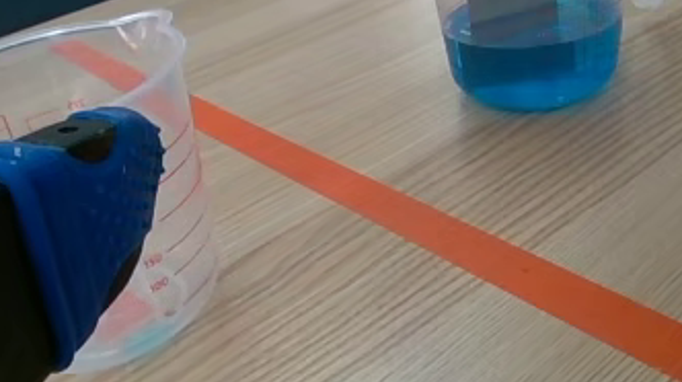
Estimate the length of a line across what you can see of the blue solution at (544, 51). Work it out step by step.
True span: about 7.3 cm
Opposite edges: (451, 65), (619, 41)
Span in pixels = sqrt((619 - 451)^2 + (65 - 41)^2) = 170 px
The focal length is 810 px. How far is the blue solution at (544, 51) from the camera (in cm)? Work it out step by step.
Depth = focal length * true span / span in pixels = 810 * 7.3 / 170 = 34.8 cm
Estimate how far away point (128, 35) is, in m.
0.266
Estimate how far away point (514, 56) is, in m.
0.333
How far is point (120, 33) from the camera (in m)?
0.267
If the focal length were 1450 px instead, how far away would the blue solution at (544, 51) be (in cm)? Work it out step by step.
Depth = focal length * true span / span in pixels = 1450 * 7.3 / 170 = 62.3 cm
